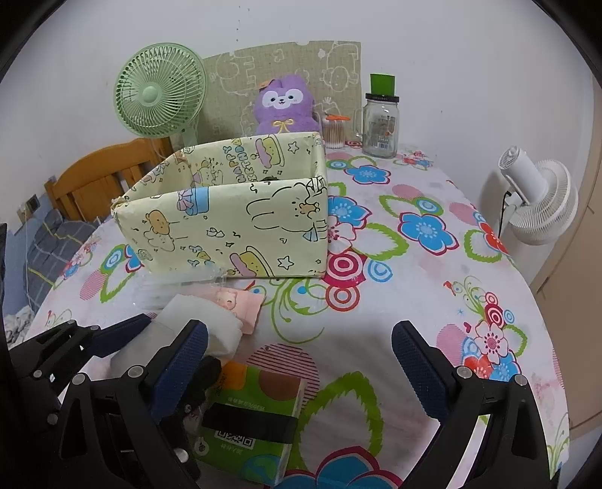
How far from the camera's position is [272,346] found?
0.17 metres

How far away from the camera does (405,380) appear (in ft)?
0.44

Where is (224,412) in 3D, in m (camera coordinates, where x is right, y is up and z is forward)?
(-0.043, -0.090, 0.108)

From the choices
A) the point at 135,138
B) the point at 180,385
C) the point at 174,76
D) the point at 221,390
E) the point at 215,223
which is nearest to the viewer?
the point at 180,385

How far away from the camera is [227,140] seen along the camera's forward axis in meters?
0.26

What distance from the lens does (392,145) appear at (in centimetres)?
41.6

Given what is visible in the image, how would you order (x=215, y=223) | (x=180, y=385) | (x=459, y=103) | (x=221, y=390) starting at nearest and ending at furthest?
(x=180, y=385)
(x=221, y=390)
(x=215, y=223)
(x=459, y=103)

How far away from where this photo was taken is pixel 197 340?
9.8cm

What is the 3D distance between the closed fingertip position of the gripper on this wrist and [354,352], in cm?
5.9

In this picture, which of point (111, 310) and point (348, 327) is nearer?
point (348, 327)

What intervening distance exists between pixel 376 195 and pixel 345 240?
121mm

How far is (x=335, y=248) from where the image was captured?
0.791 feet

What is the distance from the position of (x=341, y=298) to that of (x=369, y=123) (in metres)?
0.39

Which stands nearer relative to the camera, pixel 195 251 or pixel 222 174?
pixel 195 251

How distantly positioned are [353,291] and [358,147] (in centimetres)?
43.1

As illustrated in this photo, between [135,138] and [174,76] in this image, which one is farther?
[135,138]

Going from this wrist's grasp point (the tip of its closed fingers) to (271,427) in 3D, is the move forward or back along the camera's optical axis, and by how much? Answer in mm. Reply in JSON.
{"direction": "back", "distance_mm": 27}

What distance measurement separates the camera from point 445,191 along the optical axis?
329mm

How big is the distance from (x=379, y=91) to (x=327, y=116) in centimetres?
13.5

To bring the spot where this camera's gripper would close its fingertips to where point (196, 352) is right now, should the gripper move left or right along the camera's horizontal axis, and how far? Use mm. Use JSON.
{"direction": "left", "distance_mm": 49}

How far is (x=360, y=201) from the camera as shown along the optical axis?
12.15 inches

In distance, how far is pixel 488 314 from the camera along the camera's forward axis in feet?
0.52

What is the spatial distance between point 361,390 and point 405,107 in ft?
2.06

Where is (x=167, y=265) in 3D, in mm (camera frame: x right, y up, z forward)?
(-129, -7, 202)

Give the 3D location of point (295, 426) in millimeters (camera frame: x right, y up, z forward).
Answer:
(-2, -97, 108)

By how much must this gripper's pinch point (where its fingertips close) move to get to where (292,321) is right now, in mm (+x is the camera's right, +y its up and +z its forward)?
(-6, -15, 52)

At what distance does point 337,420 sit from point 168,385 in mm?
109
